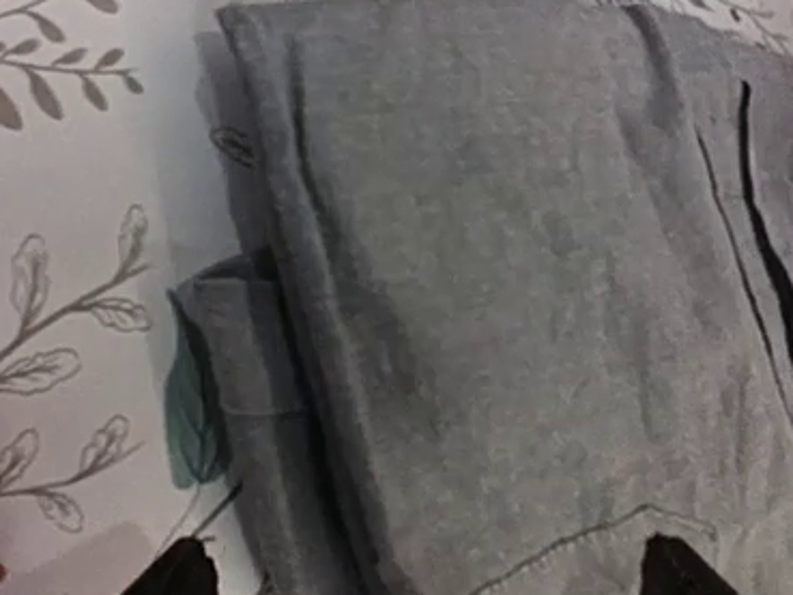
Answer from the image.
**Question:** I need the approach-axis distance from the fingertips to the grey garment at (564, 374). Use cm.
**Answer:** 5.4

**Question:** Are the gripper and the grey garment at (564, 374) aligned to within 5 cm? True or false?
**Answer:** True

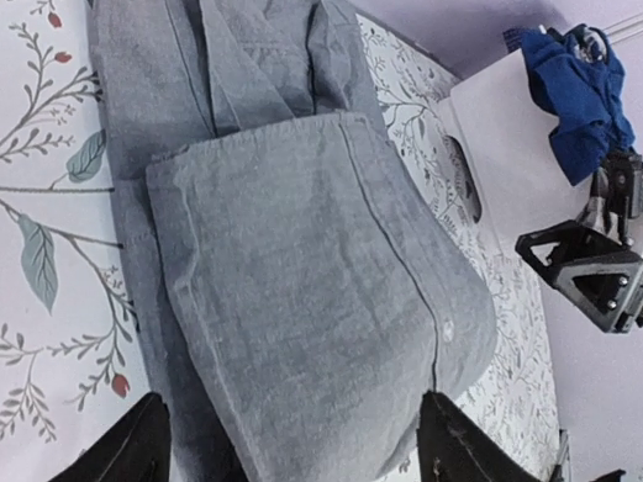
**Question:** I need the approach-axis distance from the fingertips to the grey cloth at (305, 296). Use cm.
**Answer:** 9.2

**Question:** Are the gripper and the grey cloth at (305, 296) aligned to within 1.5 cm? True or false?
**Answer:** False

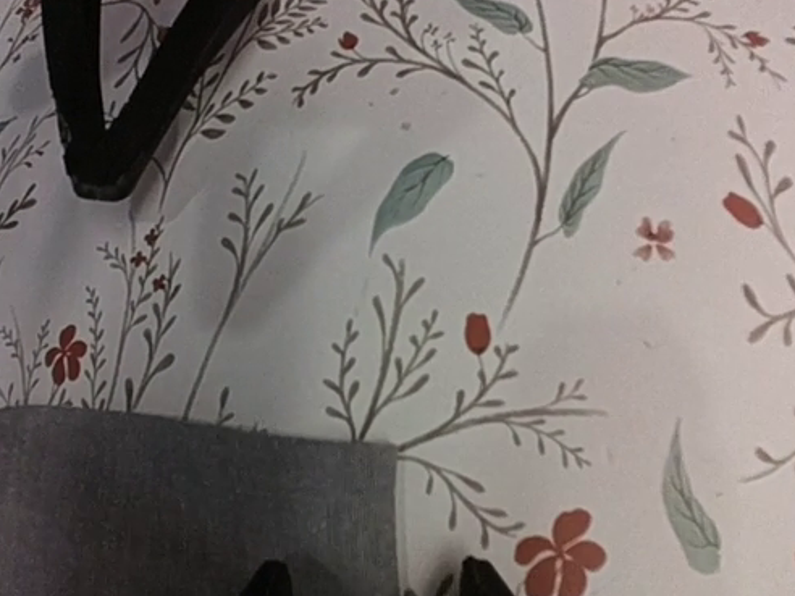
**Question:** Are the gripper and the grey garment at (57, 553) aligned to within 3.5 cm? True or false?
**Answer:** False

